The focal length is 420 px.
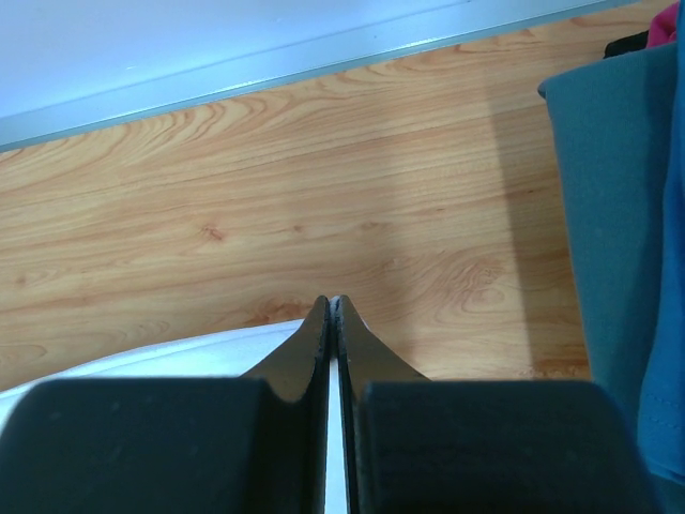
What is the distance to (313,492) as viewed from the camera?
0.235 ft

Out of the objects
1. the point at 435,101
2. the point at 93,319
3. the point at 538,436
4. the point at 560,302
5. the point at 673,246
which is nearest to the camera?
the point at 538,436

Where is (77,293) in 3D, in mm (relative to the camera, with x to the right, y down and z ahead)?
(-179, 27, 282)

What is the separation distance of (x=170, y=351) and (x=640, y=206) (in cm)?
25.5

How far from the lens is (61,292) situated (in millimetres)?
284

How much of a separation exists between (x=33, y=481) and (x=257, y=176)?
24.9 centimetres

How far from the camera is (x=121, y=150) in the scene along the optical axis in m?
0.286

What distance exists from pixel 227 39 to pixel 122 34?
0.062m

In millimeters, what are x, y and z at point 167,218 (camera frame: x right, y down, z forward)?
(-113, -24, 275)

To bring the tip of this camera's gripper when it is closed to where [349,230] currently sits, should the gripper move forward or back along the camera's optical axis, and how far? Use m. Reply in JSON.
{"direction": "forward", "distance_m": 0.104}

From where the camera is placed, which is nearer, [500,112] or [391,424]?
[391,424]

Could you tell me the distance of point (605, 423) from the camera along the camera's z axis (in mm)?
31

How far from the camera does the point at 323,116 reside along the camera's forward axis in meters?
0.263

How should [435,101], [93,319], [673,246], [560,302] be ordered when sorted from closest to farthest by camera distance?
[673,246]
[560,302]
[435,101]
[93,319]

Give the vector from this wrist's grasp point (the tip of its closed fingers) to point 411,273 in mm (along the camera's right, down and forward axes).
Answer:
(45, -9, 96)

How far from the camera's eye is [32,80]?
277 mm

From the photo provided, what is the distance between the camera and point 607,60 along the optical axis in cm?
17.0

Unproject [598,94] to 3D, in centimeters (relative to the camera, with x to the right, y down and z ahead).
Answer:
(10.8, -6.6, 16.9)

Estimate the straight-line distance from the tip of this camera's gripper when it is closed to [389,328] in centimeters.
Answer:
10.3

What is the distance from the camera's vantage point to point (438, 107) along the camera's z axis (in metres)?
0.251

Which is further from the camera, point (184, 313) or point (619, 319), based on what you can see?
point (184, 313)

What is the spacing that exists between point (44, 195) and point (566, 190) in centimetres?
33.0

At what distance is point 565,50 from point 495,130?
0.062 m

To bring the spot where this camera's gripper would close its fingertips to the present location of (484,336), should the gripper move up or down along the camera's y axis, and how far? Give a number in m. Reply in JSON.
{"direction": "down", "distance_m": 0.026}

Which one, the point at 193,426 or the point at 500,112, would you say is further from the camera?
the point at 500,112

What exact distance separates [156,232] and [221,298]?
0.210 feet

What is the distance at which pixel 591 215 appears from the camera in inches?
6.51
